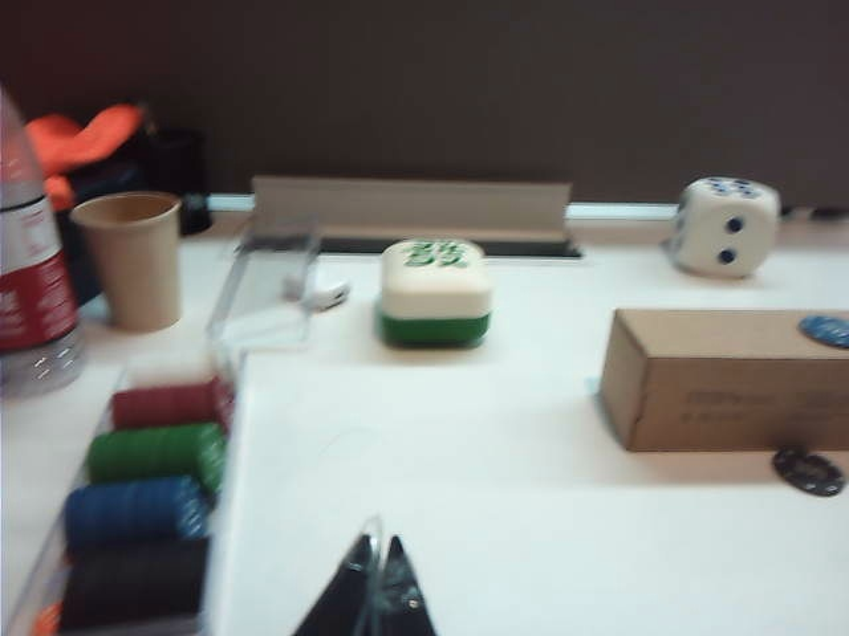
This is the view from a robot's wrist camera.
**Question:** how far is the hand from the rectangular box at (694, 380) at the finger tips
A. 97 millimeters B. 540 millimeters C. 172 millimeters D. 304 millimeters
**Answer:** D. 304 millimeters

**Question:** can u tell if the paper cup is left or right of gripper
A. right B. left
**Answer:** B. left

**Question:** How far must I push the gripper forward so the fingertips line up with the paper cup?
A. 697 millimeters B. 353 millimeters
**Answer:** B. 353 millimeters

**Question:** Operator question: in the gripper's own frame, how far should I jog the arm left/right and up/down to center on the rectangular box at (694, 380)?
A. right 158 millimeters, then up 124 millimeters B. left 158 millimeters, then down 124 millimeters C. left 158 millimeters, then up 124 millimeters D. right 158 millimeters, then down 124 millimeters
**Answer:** D. right 158 millimeters, then down 124 millimeters

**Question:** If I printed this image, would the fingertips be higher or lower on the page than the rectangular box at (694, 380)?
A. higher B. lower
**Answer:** B. lower

